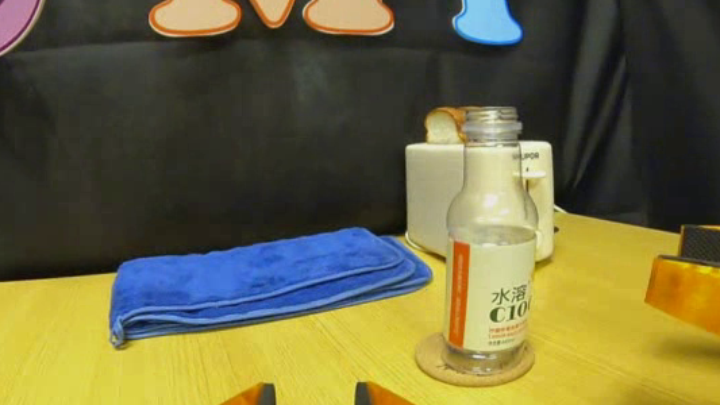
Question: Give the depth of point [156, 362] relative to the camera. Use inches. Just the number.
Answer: 11.9

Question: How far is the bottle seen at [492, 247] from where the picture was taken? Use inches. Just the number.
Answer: 9.4

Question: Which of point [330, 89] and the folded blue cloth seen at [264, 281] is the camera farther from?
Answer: point [330, 89]

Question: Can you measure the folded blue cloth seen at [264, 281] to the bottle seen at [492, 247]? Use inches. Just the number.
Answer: 11.2

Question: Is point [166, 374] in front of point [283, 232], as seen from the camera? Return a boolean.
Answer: true

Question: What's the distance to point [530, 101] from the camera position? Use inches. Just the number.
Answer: 27.8

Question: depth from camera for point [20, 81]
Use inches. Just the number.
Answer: 16.4

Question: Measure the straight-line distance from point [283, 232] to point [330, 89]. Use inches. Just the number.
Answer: 9.5

